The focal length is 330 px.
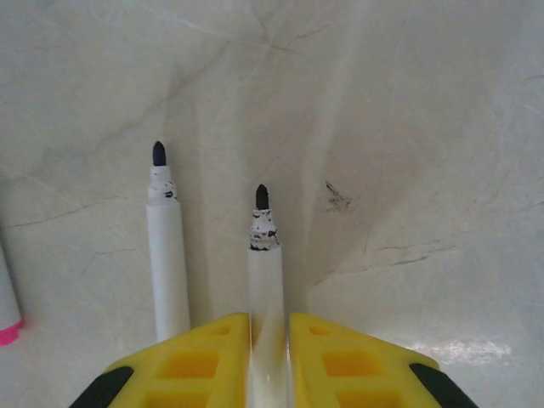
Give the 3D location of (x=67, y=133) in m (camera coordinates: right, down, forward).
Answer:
(-0.057, -0.021, 0.095)

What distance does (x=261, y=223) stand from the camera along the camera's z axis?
0.090 metres

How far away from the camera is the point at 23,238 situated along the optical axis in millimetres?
101

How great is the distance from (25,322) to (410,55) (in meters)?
0.139

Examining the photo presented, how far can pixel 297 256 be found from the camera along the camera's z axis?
95mm

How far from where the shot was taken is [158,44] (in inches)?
3.49

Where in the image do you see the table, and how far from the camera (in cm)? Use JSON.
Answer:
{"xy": [424, 127], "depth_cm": 8.6}

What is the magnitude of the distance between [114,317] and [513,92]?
12.8 centimetres

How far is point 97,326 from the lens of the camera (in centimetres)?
10.4

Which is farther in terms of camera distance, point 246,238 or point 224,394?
point 246,238

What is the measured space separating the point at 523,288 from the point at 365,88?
0.070 m

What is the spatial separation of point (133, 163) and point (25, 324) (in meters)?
0.065

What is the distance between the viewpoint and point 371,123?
0.286ft

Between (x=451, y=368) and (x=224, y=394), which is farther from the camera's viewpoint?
(x=451, y=368)

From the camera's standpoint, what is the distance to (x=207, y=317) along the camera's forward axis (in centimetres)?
10.0

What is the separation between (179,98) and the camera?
0.296 feet

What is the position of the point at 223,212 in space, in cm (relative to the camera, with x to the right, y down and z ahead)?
(-1.2, 0.2, 9.4)
